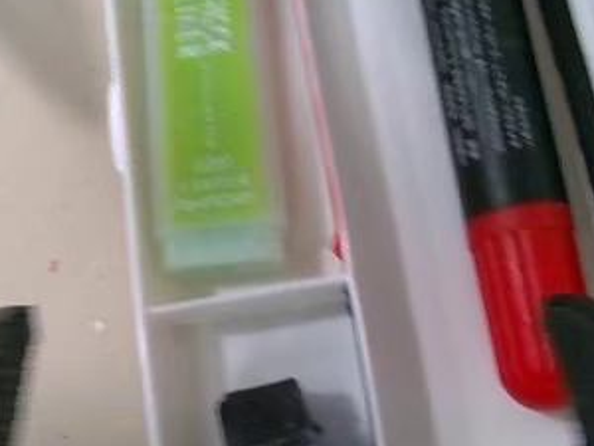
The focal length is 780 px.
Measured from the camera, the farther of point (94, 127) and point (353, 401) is point (94, 127).
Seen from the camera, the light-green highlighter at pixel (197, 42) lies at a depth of 15.6cm.
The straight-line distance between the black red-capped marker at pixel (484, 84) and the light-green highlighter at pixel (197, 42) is 5.6cm.
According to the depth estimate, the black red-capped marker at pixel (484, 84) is 15.2cm from the camera.
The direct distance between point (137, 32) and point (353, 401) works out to 9.0cm.
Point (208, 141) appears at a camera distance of 15.0cm.
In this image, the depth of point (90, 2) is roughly 18.9cm.
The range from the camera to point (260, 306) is 15.7cm.
